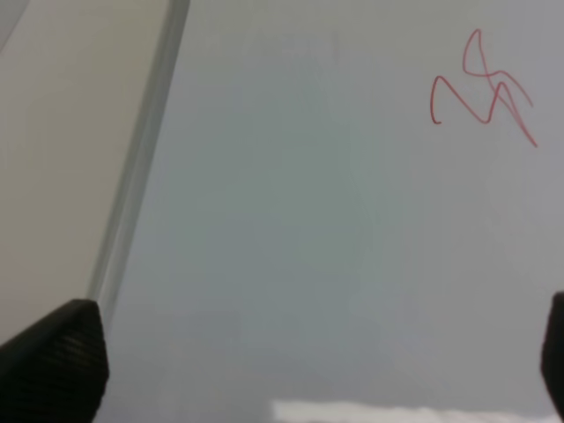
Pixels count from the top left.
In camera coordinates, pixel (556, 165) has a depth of 0.446 meters.
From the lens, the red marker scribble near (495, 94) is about 0.487 meters away.
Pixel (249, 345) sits 0.361 meters from the camera.
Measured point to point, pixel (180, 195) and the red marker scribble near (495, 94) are 0.295 meters apart.
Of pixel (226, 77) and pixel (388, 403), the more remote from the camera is pixel (226, 77).
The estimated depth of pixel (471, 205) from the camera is 0.424 meters.
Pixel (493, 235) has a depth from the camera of 0.409 meters.
